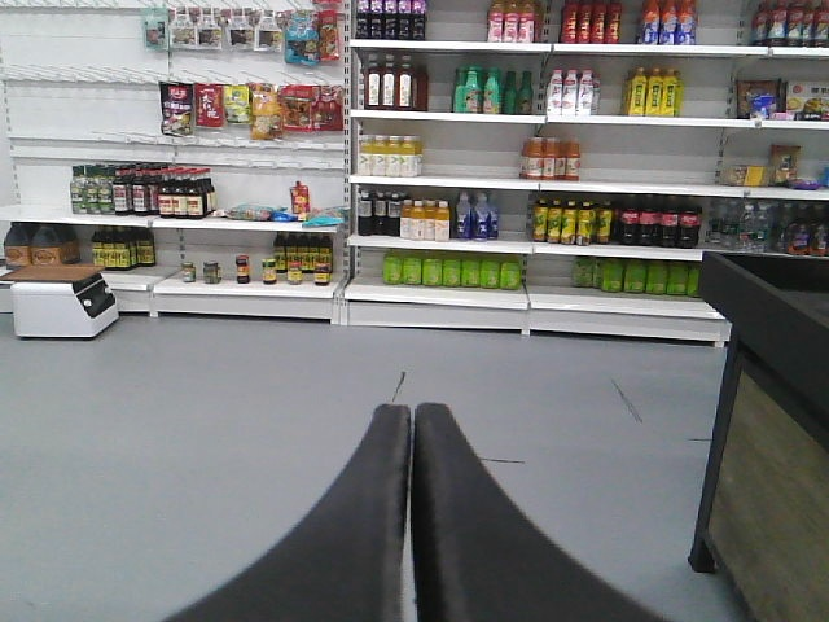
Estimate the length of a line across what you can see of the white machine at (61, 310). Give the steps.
True size ≈ 33.0 cm
Edge pixels: (61, 266), (61, 336)
Apparent size = 336 − 266 = 70 px
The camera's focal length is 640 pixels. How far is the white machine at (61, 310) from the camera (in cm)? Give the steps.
Distance = focal length × true size ÷ apparent size = 640 × 33.0 ÷ 70 = 301.7 cm
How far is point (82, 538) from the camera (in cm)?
152.9
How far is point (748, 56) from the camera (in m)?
2.76
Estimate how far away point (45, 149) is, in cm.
333.4
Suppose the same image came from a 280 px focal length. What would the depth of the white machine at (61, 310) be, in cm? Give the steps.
Distance = focal length × true size ÷ apparent size = 280 × 33.0 ÷ 70 = 132.0 cm
